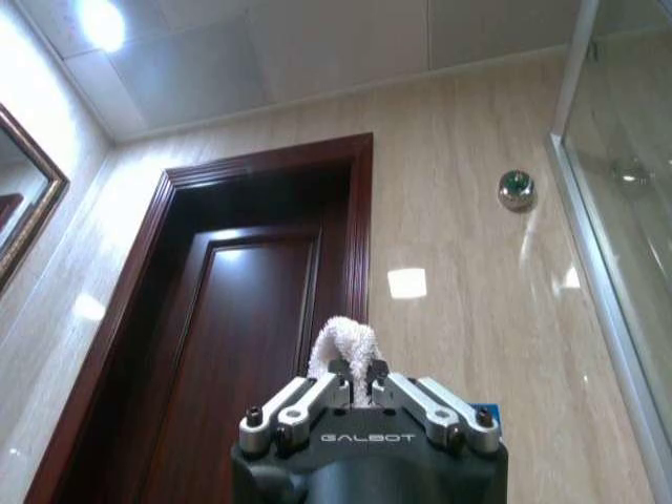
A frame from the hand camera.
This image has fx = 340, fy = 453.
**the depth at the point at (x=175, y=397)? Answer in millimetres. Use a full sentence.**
The z-distance from the camera to the point at (x=175, y=397) is 1013 millimetres.

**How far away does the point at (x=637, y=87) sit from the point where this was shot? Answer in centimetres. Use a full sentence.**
The camera is separated from the point at (x=637, y=87) by 65.1 centimetres.

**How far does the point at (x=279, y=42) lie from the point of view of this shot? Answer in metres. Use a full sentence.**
The estimated depth of the point at (x=279, y=42) from the camera is 1.228 metres.

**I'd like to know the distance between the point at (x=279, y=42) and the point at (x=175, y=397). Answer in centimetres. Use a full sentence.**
The distance separating the point at (x=279, y=42) and the point at (x=175, y=397) is roughly 95.9 centimetres.

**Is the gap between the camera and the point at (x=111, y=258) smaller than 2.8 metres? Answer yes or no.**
yes

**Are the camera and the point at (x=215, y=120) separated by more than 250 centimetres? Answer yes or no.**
no

